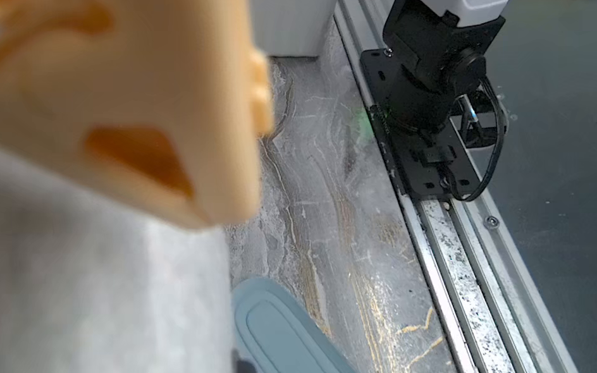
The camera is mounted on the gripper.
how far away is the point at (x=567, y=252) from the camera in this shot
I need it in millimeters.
445 mm.
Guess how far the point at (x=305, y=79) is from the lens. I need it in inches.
21 in.
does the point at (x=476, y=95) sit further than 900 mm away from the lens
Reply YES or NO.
NO.
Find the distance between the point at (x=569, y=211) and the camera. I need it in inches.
18 in.
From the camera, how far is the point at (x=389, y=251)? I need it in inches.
17 in.
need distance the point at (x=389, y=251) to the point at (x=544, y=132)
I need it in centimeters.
24 cm.
